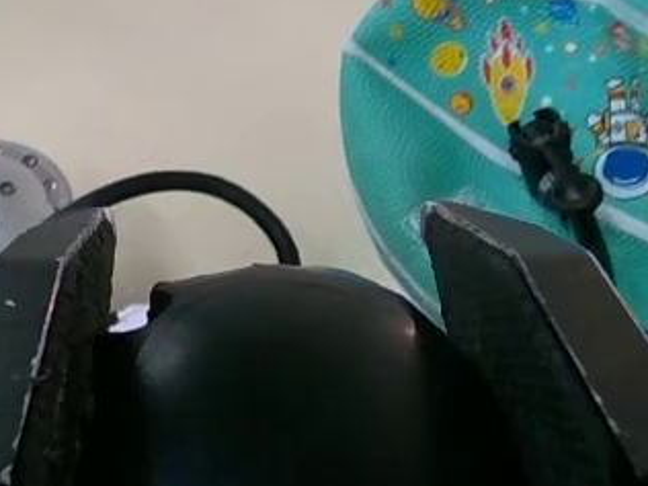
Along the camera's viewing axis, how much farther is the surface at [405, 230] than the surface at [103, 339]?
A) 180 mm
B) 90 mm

A) 180 mm

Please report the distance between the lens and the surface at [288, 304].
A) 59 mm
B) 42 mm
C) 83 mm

C) 83 mm

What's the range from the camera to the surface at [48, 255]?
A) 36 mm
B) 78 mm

B) 78 mm

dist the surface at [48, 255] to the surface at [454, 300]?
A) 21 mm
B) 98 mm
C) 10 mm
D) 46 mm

D) 46 mm

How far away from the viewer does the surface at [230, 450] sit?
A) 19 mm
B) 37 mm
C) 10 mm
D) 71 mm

D) 71 mm

